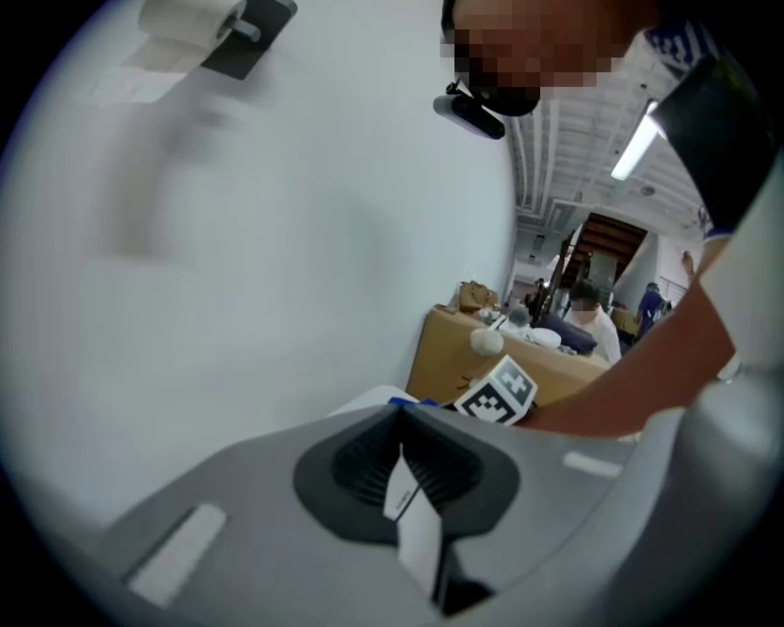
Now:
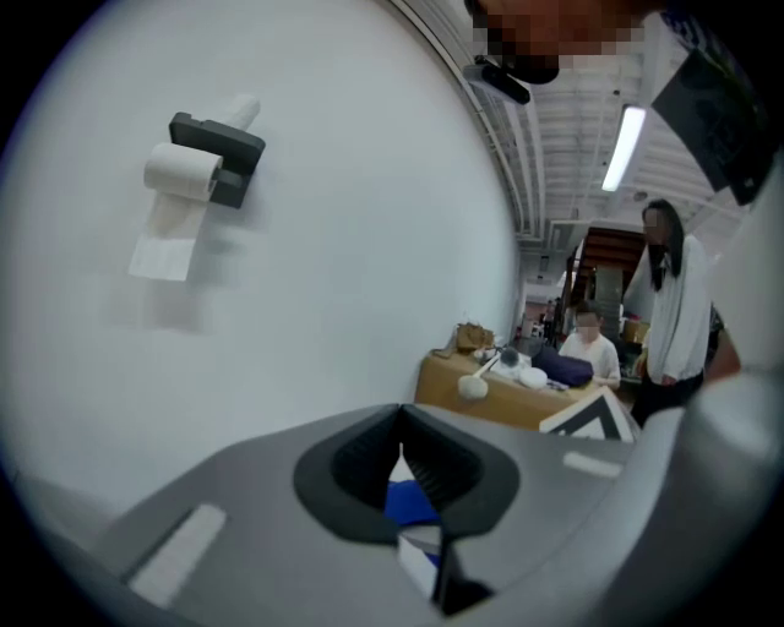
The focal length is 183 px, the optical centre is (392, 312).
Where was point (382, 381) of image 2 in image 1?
[387, 331]
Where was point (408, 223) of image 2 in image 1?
[427, 154]
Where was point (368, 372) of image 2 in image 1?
[372, 317]
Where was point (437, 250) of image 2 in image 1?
[451, 195]
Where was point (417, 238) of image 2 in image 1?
[434, 173]
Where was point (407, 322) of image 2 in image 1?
[417, 266]
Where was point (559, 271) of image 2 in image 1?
[552, 253]
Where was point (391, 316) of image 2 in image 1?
[402, 253]
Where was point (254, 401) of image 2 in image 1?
[226, 340]
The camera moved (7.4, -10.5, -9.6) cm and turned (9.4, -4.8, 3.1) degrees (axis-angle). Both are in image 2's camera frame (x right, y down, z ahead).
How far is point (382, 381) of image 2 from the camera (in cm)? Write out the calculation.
Match in image 1: (387, 331)
Lens distortion: small
Corrected for the turn = (387, 331) rotated by (-9.4, 4.8, -3.1) degrees = (404, 362)
Parallax in x = 404 - 382 = 22 px
Pixels from centre = 404 - 392 = 12 px
Depth = (focal length · move right - pixels from centre · move ahead) / parallax = (183 · 7.4 - 12 · (-9.6)) / 22 = (1354.2 - (-115.2)) / 22 = 1469.4 / 22 = 66.8 cm
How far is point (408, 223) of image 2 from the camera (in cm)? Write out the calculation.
Match in image 1: (427, 154)
Lens distortion: too large to triangulate
Estimated depth ≈ 65.8 cm
